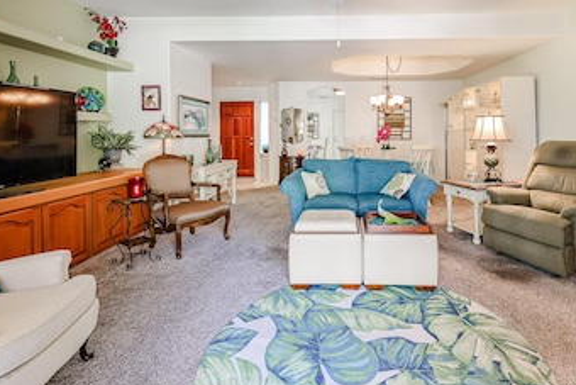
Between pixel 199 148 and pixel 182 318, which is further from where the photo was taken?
pixel 199 148

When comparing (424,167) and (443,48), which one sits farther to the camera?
(424,167)

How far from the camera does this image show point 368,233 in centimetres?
270

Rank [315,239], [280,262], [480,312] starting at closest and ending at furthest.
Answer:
[480,312] → [315,239] → [280,262]

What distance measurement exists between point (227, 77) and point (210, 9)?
289 centimetres

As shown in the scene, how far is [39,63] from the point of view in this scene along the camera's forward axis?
3.51 m

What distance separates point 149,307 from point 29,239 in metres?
1.07

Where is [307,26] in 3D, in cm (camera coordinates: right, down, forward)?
(26, -200, 396)

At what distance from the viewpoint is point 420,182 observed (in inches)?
135

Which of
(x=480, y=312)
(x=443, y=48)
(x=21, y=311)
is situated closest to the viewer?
(x=21, y=311)

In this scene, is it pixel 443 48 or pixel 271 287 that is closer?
pixel 271 287

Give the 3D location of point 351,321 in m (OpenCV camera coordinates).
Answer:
(0.43, 0.76, 2.37)

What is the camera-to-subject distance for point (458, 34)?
3.72 m

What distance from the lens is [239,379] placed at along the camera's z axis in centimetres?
198

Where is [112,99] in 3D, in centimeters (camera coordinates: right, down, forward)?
(-205, -119, 450)

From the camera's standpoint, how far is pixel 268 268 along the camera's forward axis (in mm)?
3245

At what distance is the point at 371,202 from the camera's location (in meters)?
3.65

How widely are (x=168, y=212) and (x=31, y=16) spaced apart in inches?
86.8

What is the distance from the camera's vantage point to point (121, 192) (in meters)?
3.93

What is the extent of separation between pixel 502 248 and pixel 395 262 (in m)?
1.18

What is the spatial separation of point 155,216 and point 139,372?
80.5 inches

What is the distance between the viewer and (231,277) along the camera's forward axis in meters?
3.12

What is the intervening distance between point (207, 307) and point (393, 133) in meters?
5.63
